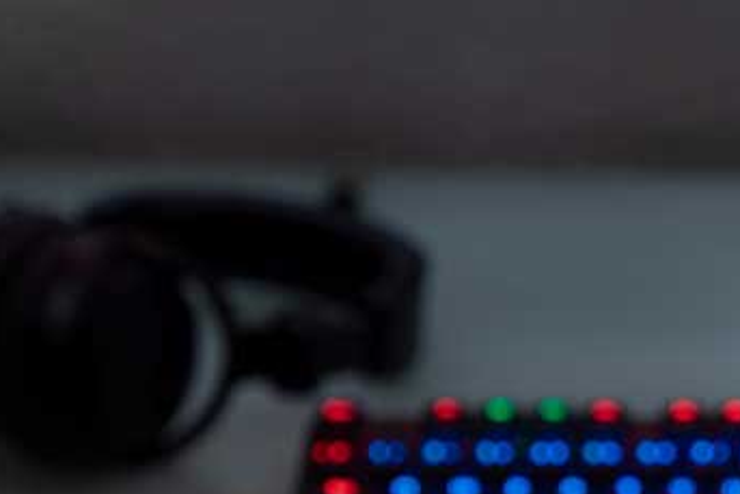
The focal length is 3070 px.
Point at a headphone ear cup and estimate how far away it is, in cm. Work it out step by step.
Pixel: (96, 350)
Edges: (65, 460), (126, 234)
Apparent size = sqrt((126 - 65)^2 + (460 - 234)^2) = 234 px
True size: about 8.5 cm
Distance = focal length * true size / apparent size = 3070 * 8.5 / 234 = 111.5 cm
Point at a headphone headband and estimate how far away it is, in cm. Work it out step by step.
Pixel: (292, 264)
Edges: (119, 195), (417, 333)
Apparent size = sqrt((417 - 119)^2 + (333 - 195)^2) = 328 px
True size: about 13.4 cm
Distance = focal length * true size / apparent size = 3070 * 13.4 / 328 = 125.4 cm
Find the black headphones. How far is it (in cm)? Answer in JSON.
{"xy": [139, 309], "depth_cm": 112.4}
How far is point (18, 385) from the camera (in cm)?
110.2
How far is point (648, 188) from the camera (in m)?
1.342
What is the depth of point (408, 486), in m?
1.066
